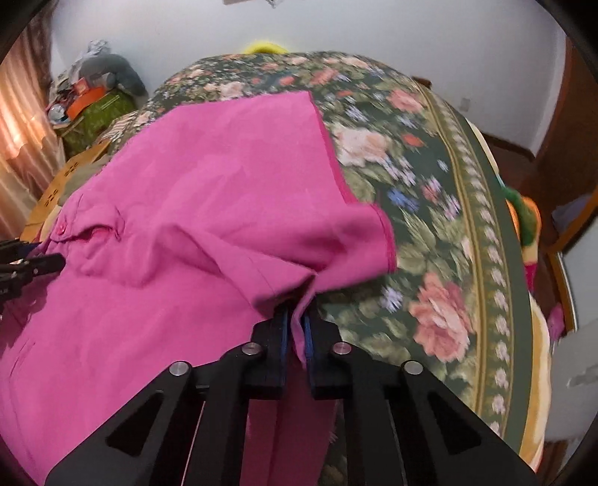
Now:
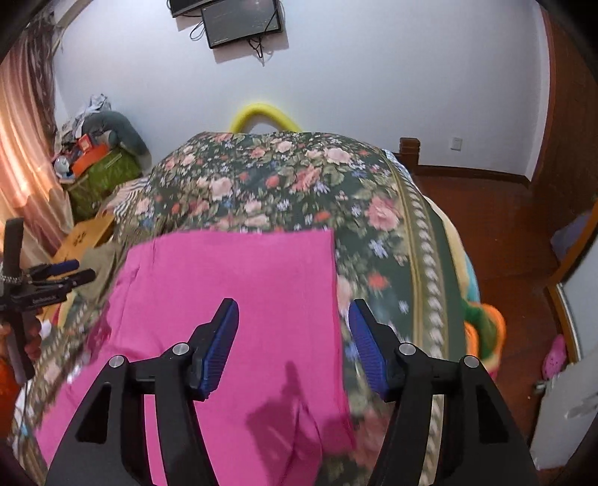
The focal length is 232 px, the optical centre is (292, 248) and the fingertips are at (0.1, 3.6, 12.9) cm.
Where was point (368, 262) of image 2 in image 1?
[399, 127]
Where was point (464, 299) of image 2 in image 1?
[500, 182]
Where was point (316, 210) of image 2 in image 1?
[338, 90]
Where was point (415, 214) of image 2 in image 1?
[438, 105]
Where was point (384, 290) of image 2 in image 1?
[421, 148]
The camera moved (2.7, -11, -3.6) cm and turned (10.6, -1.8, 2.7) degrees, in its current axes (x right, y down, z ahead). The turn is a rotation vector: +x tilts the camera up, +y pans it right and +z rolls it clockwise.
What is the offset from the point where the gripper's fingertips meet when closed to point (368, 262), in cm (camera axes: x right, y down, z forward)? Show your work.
Match in image 1: (399, 127)
Lens distortion: too large to triangulate
Depth ≈ 25.5 cm
Right of the camera ≈ 8.7 cm
Down from the camera ≈ 1.5 cm
Offset = (right, down, depth) - fingertips = (8.7, 1.5, 25.5) - (0.1, 3.6, 12.9) = (8.6, -2.1, 12.6) cm
Between the fingers? no
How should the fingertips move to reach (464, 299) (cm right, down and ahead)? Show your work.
Match in image 1: (500, 182)
Lens distortion: too large to triangulate
Depth ≈ 20.3 cm
Right of the camera ≈ 19.4 cm
Down from the camera ≈ 5.7 cm
Offset = (right, down, depth) - fingertips = (19.4, 5.7, 20.3) - (0.1, 3.6, 12.9) = (19.3, 2.1, 7.4) cm
Between the fingers? no
